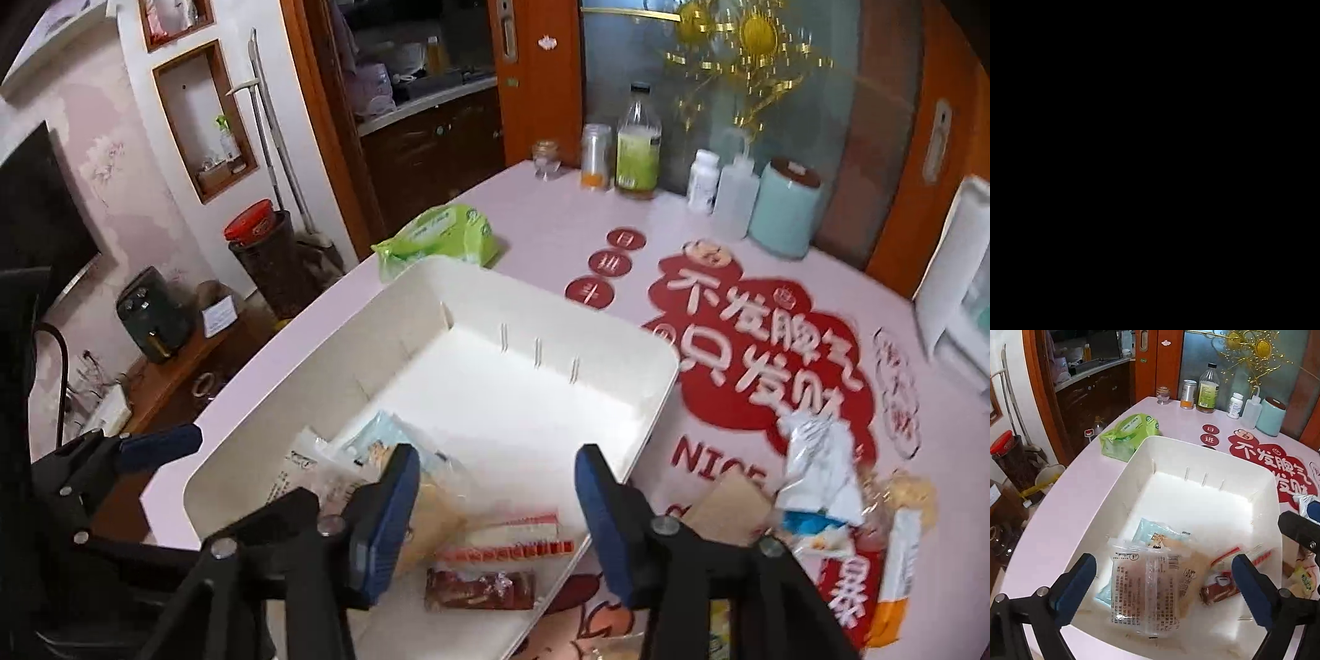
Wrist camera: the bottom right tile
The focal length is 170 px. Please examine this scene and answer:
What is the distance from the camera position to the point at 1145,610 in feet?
0.498

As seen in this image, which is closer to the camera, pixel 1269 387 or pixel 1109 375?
pixel 1269 387

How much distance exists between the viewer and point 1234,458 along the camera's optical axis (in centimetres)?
27.7

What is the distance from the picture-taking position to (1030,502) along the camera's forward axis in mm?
1014

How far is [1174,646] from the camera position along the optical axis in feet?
0.526

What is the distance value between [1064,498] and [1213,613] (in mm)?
339

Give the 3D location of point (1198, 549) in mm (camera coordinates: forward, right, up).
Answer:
(252, 67, -84)

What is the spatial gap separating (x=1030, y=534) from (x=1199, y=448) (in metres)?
0.357

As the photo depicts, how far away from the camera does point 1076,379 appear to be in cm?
103.2

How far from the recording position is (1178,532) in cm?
27.4

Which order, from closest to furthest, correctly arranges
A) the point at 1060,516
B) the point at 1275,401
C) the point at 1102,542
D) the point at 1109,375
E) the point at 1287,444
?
1. the point at 1102,542
2. the point at 1060,516
3. the point at 1275,401
4. the point at 1287,444
5. the point at 1109,375

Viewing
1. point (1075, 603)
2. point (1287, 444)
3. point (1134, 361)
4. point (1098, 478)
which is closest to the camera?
point (1075, 603)

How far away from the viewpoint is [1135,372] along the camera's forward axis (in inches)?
24.95

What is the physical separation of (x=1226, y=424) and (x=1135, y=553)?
54.1 cm

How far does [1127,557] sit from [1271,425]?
0.641 meters

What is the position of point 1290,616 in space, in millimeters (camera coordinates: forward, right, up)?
(42, 58, -50)

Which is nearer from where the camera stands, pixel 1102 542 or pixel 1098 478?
pixel 1102 542

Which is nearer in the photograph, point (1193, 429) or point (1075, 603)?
point (1075, 603)

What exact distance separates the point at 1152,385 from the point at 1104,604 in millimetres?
772

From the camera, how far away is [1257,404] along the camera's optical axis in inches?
18.45

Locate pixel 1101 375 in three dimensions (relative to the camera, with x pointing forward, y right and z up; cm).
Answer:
(130.9, -51.3, 113.3)

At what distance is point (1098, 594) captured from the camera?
0.685 feet

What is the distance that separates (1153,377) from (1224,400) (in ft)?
1.025
